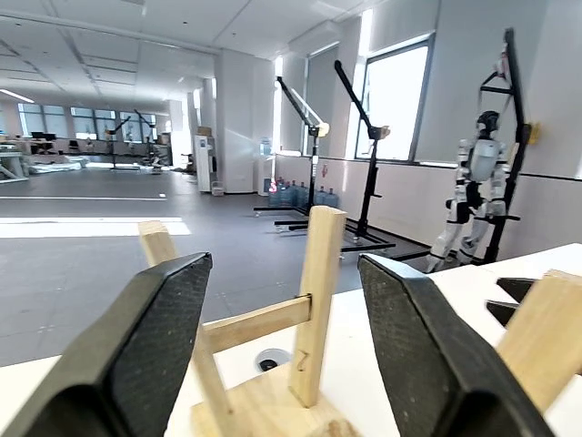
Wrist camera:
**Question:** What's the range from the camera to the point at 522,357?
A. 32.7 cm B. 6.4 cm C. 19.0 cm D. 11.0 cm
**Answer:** C

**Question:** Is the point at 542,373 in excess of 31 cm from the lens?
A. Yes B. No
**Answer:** B

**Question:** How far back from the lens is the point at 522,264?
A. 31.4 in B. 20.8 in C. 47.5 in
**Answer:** A

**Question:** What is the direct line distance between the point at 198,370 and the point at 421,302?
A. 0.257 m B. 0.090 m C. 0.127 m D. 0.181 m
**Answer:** D

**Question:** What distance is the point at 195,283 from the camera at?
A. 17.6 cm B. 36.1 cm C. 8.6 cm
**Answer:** C

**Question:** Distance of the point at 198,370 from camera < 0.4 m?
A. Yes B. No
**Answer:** A

